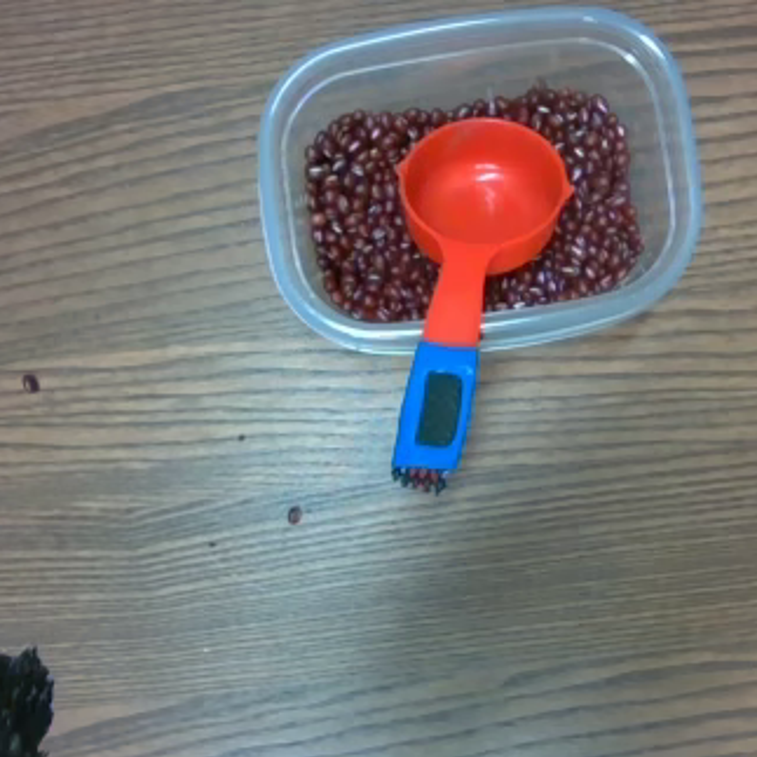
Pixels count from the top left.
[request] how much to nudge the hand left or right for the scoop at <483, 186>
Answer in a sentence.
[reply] It's 0.024 m to the right.
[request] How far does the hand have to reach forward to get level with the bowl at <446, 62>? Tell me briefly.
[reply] Something like 0.248 m.
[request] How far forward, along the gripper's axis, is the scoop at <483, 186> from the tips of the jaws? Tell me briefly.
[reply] Roughly 0.254 m ahead of the tips.
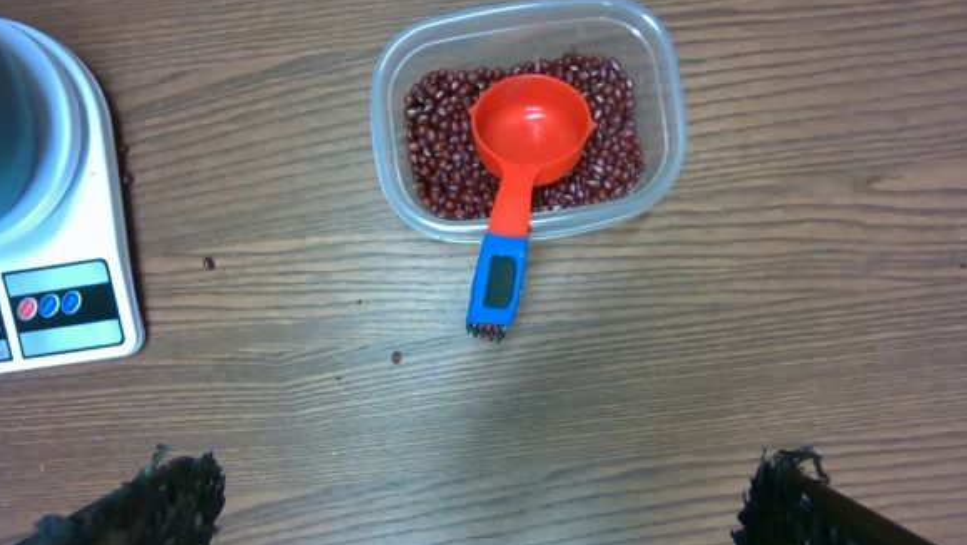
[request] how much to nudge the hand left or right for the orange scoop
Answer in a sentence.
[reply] It's 0.024 m to the right.
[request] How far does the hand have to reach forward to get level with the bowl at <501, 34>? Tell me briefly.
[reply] Something like 0.248 m.
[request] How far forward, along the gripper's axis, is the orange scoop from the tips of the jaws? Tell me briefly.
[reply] Roughly 0.256 m ahead of the tips.
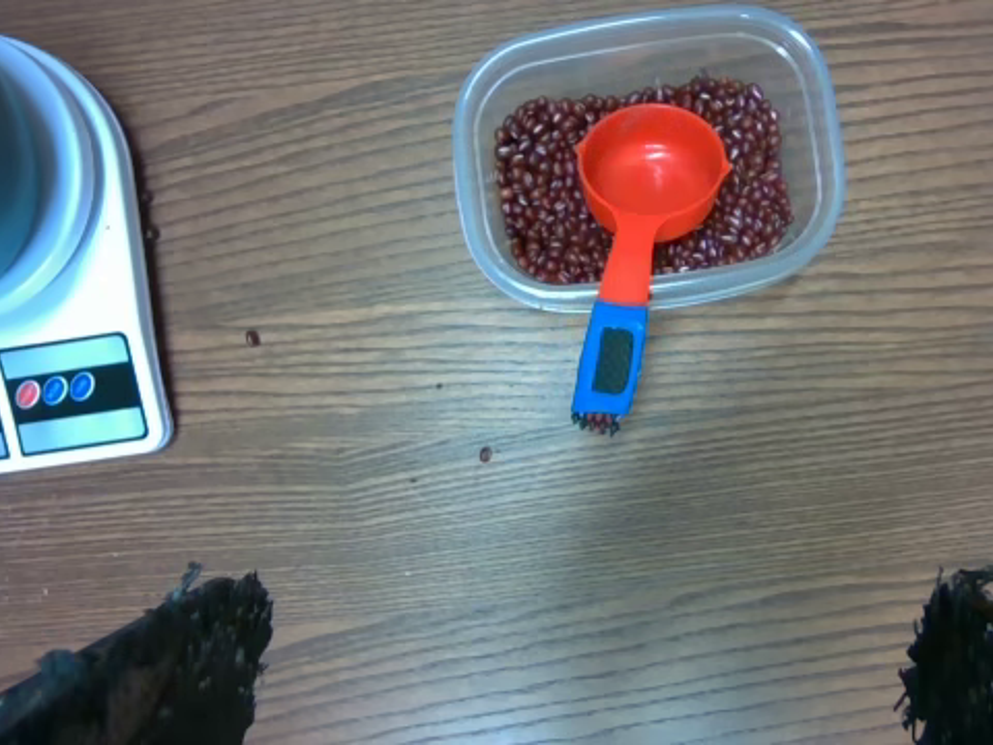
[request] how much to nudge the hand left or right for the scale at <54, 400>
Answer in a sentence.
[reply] It's 0.279 m to the left.
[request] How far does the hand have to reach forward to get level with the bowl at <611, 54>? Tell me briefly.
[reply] Something like 0.247 m.
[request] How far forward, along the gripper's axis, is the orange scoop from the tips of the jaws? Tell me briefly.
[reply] Roughly 0.257 m ahead of the tips.
